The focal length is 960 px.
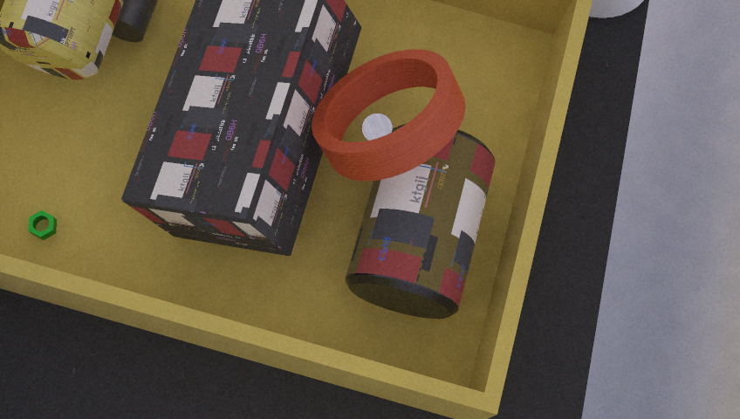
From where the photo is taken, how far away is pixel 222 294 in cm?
63.9

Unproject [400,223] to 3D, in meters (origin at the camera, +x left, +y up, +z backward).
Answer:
(-0.019, -0.009, -0.587)

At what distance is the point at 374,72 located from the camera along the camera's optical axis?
62.5 centimetres

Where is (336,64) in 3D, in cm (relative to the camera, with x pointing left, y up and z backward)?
(2.2, 9.6, -63.5)

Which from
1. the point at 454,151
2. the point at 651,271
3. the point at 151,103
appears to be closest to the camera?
the point at 454,151

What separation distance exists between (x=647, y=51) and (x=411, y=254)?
1.971 ft

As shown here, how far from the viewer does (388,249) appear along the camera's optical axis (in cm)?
58.3

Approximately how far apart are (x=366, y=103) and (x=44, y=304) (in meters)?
0.249

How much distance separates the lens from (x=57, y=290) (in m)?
0.569

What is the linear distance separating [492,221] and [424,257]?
10.4 centimetres

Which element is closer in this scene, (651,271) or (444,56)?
(444,56)

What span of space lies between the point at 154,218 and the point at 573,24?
0.300 m

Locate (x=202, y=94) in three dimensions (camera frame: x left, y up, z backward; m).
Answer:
(0.105, 0.072, -0.604)

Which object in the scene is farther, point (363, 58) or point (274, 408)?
point (363, 58)

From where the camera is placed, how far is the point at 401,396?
59.7 centimetres

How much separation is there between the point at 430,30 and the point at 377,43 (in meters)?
0.041

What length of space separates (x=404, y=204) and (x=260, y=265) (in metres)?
0.117

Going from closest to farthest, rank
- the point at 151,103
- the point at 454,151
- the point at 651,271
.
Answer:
the point at 454,151 → the point at 151,103 → the point at 651,271

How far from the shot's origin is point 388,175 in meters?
0.574

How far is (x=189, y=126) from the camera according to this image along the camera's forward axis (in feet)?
1.961

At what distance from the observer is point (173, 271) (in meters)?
0.642

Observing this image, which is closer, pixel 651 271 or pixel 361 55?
pixel 361 55

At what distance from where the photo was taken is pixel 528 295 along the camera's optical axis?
2.154ft
